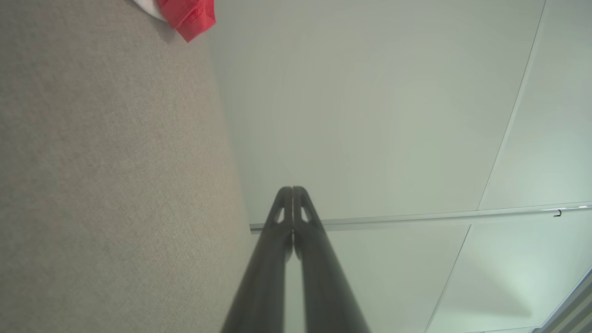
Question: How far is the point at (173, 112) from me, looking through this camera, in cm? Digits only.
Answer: 24

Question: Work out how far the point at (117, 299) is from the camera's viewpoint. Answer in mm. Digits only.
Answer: 159

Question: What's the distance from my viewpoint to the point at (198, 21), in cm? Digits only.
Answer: 22

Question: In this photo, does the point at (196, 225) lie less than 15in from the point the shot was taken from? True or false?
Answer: True.

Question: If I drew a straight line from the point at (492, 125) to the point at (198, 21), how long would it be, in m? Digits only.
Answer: 0.70

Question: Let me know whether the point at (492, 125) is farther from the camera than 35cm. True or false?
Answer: True.

